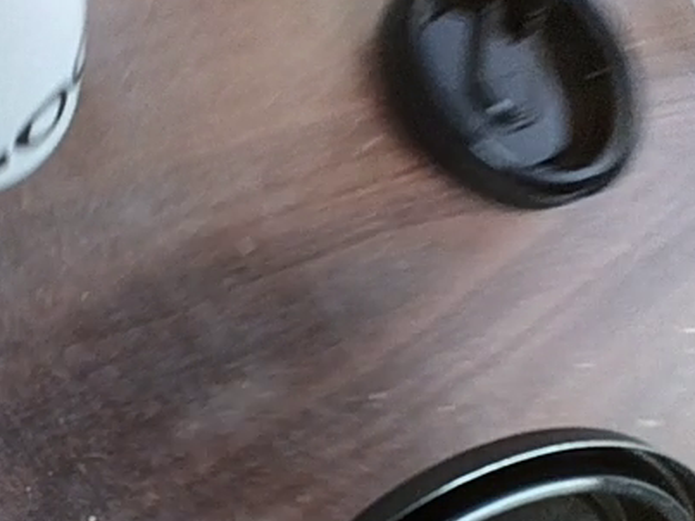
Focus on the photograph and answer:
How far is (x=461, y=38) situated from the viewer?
178 millimetres

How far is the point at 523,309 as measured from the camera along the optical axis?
18.4cm

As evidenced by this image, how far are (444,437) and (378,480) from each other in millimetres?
24

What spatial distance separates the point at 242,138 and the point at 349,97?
3.8 centimetres

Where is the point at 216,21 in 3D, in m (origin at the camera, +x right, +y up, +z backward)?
(-0.039, 0.076, -0.171)

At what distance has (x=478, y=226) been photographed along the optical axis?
18.5 centimetres

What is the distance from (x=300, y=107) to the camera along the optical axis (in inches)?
6.82

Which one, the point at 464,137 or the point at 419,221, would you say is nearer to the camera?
the point at 464,137

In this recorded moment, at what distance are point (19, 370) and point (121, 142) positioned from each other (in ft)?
0.225

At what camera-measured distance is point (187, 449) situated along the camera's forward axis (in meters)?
0.141

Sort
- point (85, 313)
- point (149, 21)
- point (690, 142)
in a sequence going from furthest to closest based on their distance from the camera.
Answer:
1. point (690, 142)
2. point (149, 21)
3. point (85, 313)

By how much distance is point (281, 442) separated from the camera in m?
0.150

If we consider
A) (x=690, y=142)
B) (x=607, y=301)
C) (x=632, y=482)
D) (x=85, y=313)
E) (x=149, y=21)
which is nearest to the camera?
(x=632, y=482)

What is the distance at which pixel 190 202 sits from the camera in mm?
156

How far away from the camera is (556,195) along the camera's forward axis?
0.163 m

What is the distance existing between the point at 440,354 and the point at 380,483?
0.042 m

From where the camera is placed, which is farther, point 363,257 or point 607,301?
point 607,301

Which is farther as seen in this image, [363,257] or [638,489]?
[363,257]

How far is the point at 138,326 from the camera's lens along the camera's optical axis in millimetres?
144

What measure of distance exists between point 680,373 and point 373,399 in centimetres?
13.5

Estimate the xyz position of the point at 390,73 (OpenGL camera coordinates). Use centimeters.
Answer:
(1.3, 5.3, -16.1)

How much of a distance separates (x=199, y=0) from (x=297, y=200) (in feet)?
0.244

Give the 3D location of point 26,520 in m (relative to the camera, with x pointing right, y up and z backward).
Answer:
(-0.083, -0.066, -0.123)
